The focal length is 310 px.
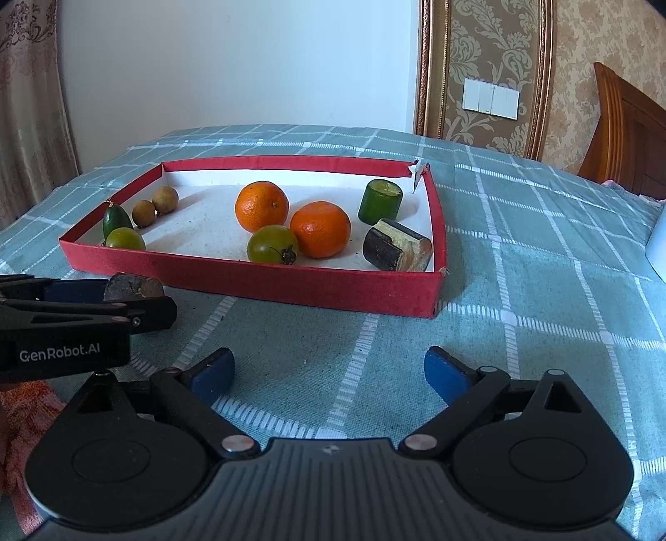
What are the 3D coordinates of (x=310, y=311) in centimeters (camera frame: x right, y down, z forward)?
(-1.2, 2.1, 18.7)

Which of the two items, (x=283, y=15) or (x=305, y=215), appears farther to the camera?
(x=283, y=15)

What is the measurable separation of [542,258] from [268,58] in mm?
848

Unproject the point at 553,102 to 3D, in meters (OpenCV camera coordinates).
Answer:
(0.700, -0.547, 0.671)

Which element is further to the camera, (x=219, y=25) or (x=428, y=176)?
(x=219, y=25)

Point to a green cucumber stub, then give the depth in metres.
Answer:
[379, 201], 0.251 metres

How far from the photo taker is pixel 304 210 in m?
0.221

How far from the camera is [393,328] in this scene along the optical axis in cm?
17.7

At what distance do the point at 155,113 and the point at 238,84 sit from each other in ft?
1.017

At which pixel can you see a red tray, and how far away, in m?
(291, 287), 0.180 m

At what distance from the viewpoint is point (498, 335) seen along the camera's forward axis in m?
0.169

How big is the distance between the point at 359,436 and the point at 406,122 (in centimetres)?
87.9

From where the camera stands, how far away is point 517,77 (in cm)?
61.2

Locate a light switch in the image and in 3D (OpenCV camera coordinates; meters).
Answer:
[487, 100], at (0.429, -0.481, 0.669)

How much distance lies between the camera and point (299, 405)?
0.138 meters

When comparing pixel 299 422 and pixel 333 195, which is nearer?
pixel 299 422

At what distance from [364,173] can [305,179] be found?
65 millimetres

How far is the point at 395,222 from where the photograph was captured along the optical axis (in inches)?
7.98

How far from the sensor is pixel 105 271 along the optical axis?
207mm

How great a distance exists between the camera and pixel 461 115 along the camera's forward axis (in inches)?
27.78
